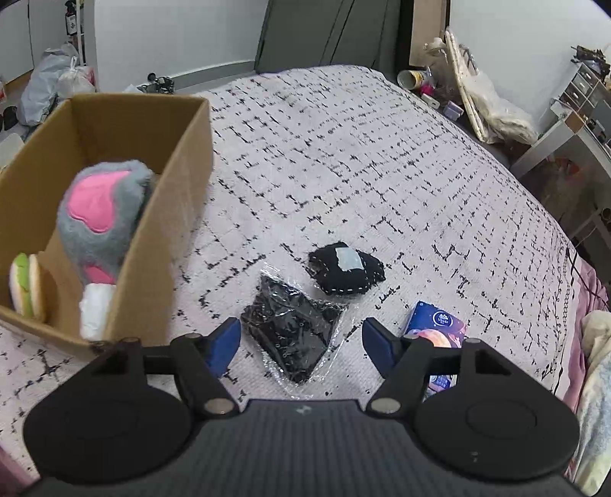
bed pixel: 363,161
viewer distance to the open brown cardboard box near 137,130: 21.0 cm
sensor-to-surface at 391,168 distance: 34.7 cm
the surface at 467,284 z-depth: 26.6 cm
